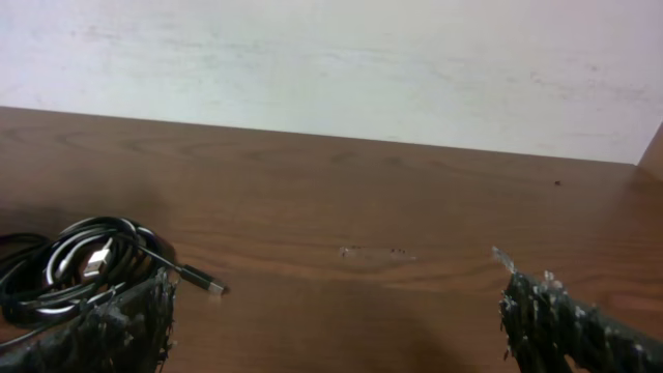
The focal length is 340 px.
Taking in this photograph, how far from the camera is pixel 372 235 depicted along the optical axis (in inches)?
15.22

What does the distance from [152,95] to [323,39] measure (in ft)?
1.06

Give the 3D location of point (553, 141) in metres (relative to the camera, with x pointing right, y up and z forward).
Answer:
(0.411, 0.079, 0.608)

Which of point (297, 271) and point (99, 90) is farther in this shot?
point (99, 90)

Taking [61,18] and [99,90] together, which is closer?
[61,18]

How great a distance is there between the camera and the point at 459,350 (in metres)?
0.27

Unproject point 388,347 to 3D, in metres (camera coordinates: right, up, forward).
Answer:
(0.049, -0.131, 0.268)

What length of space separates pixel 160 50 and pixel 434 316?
0.57 metres

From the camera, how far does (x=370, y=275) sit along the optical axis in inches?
13.13

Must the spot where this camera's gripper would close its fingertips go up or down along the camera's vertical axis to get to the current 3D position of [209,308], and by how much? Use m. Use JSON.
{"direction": "down", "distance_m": 0.071}

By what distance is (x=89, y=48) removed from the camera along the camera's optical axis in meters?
0.56

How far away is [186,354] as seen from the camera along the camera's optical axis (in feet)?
0.82

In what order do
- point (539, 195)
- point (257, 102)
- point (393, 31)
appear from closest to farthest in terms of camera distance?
point (539, 195)
point (393, 31)
point (257, 102)

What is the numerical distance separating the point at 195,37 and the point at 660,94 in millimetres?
779

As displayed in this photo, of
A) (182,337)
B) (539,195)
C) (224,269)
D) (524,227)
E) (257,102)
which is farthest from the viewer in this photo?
(257,102)

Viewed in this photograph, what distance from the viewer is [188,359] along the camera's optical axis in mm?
246

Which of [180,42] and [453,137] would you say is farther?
[453,137]

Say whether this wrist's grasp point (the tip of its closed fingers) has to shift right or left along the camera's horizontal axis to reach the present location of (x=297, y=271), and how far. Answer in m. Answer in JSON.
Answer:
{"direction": "left", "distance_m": 0.030}

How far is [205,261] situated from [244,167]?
19.6 centimetres

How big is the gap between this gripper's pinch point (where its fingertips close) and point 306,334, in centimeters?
19.9

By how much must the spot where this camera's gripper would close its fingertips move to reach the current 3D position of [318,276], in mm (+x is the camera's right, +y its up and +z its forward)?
(-9, -54, 232)

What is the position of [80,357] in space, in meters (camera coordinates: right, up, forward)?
(-0.049, -0.034, 0.066)

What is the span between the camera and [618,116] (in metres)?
0.58

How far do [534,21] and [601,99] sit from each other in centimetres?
19.0

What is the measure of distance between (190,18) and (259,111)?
181 mm

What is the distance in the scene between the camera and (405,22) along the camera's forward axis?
20.63 inches

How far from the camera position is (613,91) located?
1.832 feet
